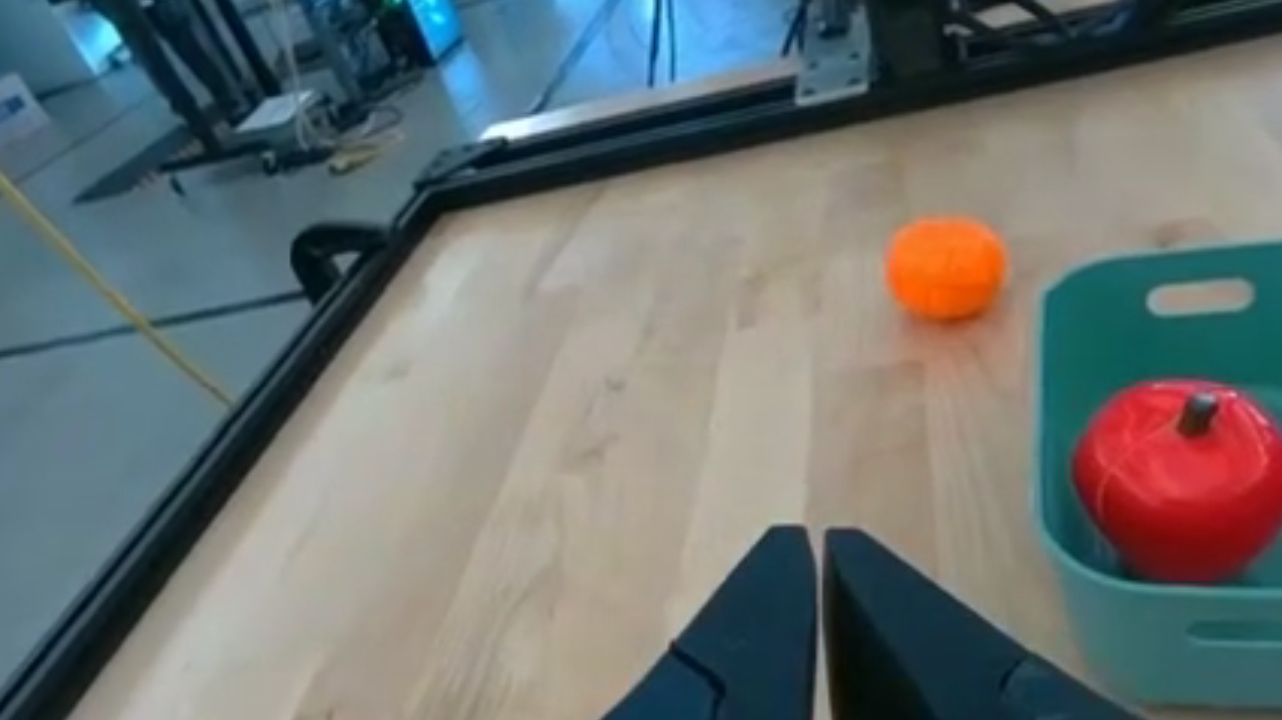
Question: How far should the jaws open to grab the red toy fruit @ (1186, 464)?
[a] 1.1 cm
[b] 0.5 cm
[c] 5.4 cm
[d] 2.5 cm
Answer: [c]

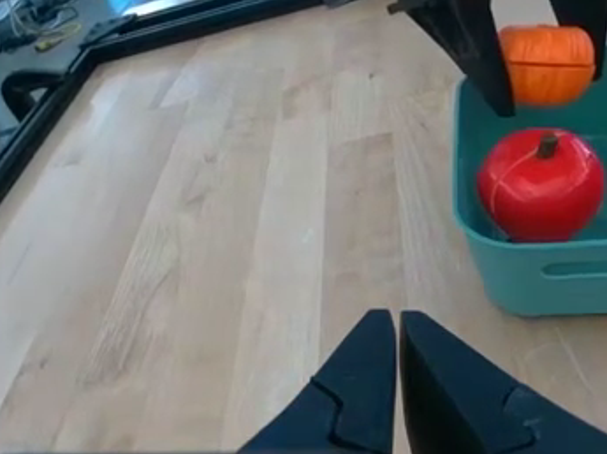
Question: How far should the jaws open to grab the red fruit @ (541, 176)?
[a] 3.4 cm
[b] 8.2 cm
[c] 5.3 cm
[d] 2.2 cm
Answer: [c]

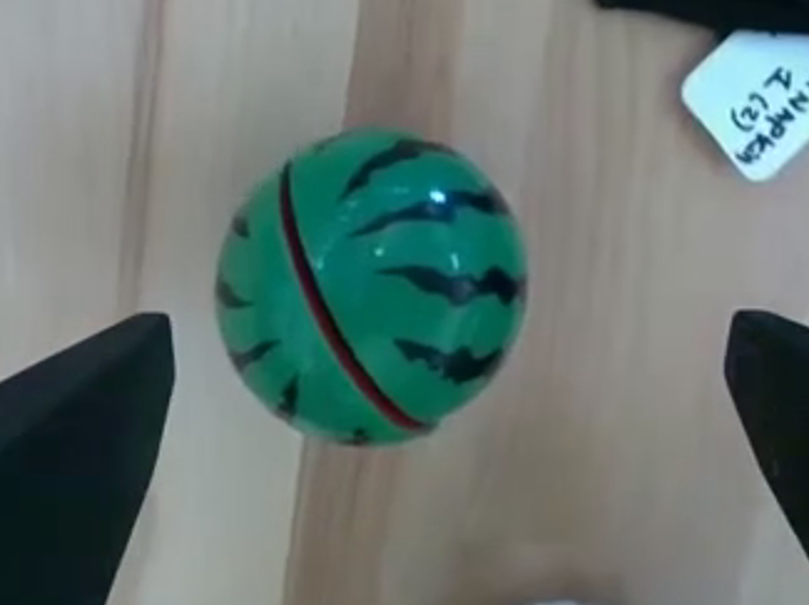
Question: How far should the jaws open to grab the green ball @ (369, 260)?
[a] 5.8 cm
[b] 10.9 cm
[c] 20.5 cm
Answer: [a]

